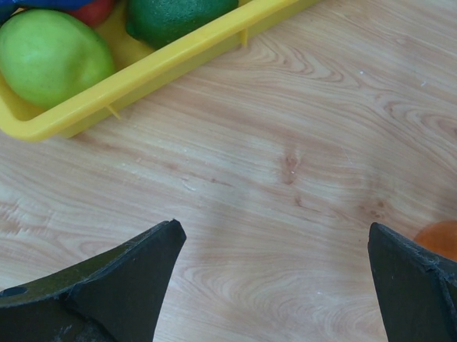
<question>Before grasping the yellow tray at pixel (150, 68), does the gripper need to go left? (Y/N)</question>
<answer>Y.</answer>
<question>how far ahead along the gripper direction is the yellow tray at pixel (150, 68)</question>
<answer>5.2 in.</answer>
